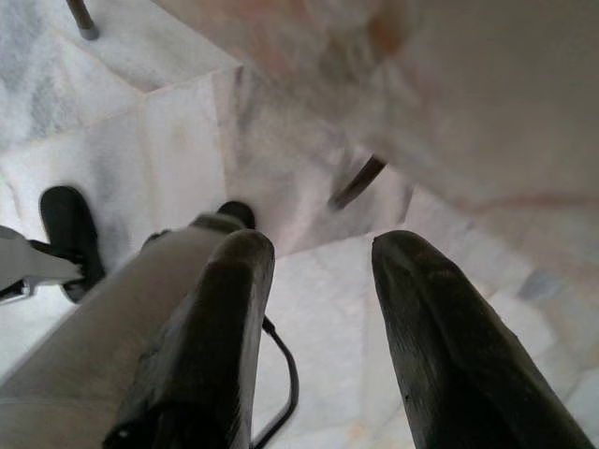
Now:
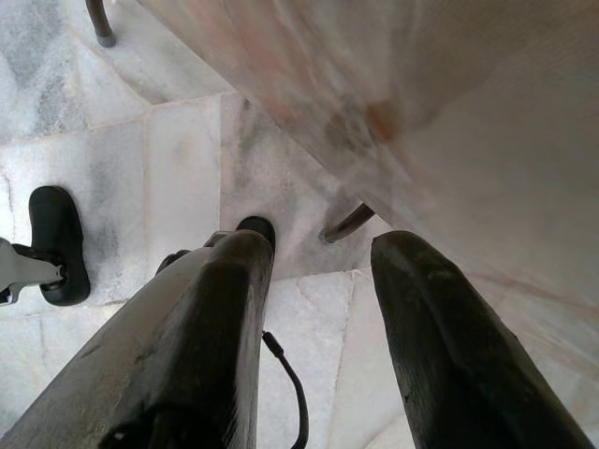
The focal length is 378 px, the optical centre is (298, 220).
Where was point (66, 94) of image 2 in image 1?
[58, 94]
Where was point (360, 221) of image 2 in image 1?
[369, 178]
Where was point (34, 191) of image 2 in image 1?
[42, 194]
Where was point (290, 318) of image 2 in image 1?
[309, 290]
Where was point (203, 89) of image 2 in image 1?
[193, 70]
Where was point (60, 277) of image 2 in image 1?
[81, 275]
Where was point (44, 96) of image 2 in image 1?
[36, 99]
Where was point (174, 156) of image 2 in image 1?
[173, 142]
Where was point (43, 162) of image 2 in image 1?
[44, 165]
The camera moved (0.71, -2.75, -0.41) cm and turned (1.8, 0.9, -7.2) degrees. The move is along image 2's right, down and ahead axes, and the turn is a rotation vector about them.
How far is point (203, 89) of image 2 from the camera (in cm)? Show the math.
Same point in image 1: (193, 70)
Lens distortion: small
With the camera's turn undone = (193, 70) rotated by (-1.8, -0.9, 7.2) degrees = (207, 71)
Disparity in y = 71 - 89 = -18 px
Pixels from centre = 71 - 220 = -149 px
Depth = (focal length * move down - pixels from centre * move ahead) / disparity = (378 * (-2.75) - (-149) * (-0.41)) / (-18) = (-1039.5 - 61.09) / (-18) = -1100.59 / (-18) = 61.1 cm
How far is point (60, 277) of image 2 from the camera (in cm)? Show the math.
Same point in image 1: (81, 275)
Lens distortion: small
With the camera's turn undone = (81, 275) rotated by (-1.8, -0.9, 7.2) degrees = (66, 259)
Disparity in y = 259 - 277 = -18 px
Pixels from centre = 259 - 220 = 39 px
Depth = (focal length * move down - pixels from centre * move ahead) / disparity = (378 * (-2.75) - 39 * (-0.41)) / (-18) = (-1039.5 - (-15.99)) / (-18) = -1023.51 / (-18) = 56.9 cm
